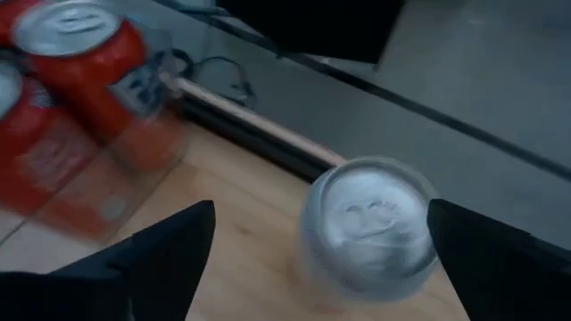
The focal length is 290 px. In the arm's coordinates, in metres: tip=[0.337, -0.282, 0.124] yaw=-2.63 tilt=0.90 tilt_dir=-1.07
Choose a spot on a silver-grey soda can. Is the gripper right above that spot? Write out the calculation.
Silver-grey soda can: at (368, 259)
Going straight down, the gripper lands at: (312, 219)
Error right in the image ≈ 0.021 m
Error up in the image ≈ -0.016 m
Image right, in the arm's axes = (cos(yaw), sin(yaw)) = (cos(-2.63), sin(-2.63)) = (-0.872, -0.490)
Image up, in the arm's axes = (-sin(yaw), cos(yaw)) = (0.490, -0.872)
Move = error right · image right + error up · image up = 0.021 · (-0.872, -0.490) + (-0.016) · (0.490, -0.872) = (-0.026, 0.004) m
New position = tip + move = (0.337, -0.282) + (-0.026, 0.004) = (0.311, -0.278) m
Length of the move = √((-0.026)² + 0.004²) = 0.026 m
Lined up (within 0.02 m)? 0.026 ≥ 0.02, so no
